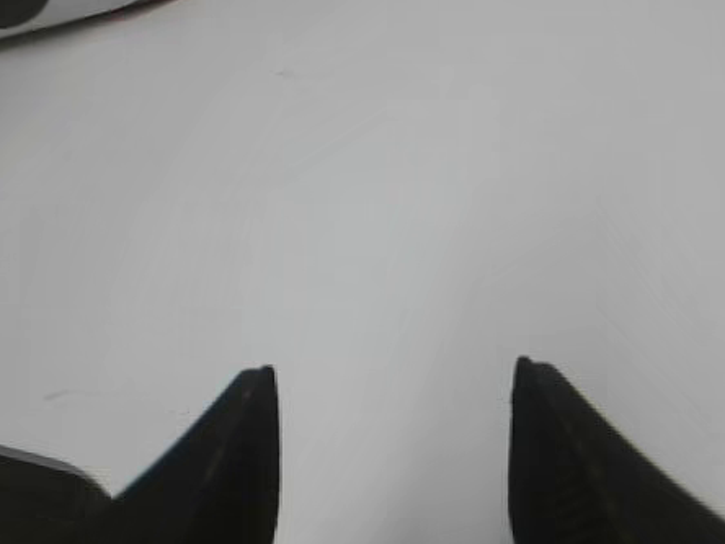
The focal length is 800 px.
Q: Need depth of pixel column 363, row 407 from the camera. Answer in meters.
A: Pixel column 363, row 407 sits about 0.357 meters away.
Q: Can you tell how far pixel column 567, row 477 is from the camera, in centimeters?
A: Pixel column 567, row 477 sits about 8.9 centimeters away.
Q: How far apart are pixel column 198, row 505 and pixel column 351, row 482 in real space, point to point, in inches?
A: About 10.4 inches, straight-line.
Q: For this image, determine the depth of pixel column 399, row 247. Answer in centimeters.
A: It's about 40.1 centimeters away.
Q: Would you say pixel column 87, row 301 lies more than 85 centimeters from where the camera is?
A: no
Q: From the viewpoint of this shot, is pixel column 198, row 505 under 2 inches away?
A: no
